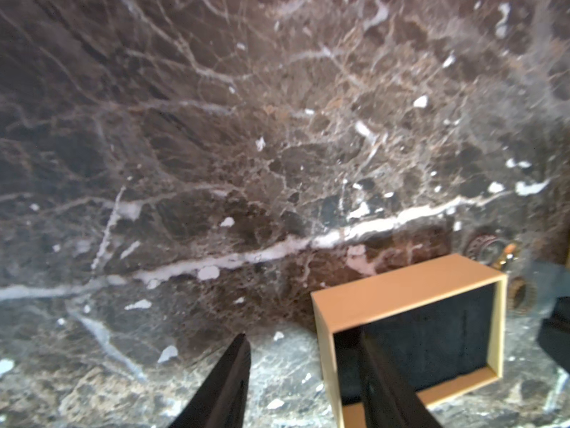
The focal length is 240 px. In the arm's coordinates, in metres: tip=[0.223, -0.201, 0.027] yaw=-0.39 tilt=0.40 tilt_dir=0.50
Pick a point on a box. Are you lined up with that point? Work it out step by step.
Box: pixel (407, 283)
Going straight down, the gripper lands at: (293, 322)
Offset right in the image ≈ 0.045 m
Offset up in the image ≈ 0.020 m
Image right, in the arm's axes = (cos(yaw), sin(yaw)) = (cos(-0.39), sin(-0.39)) = (0.925, -0.380)
Image up, in the arm's axes = (-sin(yaw), cos(yaw)) = (0.380, 0.925)
Move = offset right × image right + offset up × image up = 0.045 × (0.925, -0.380) + 0.020 × (0.380, 0.925) = (0.049, 0.001) m
New position = tip + move = (0.223, -0.201) + (0.049, 0.001) = (0.272, -0.200) m
Length of the move = √(0.049² + 0.001²) = 0.049 m
Lined up (within 0.02 m)? 0.049 ≥ 0.02, so no
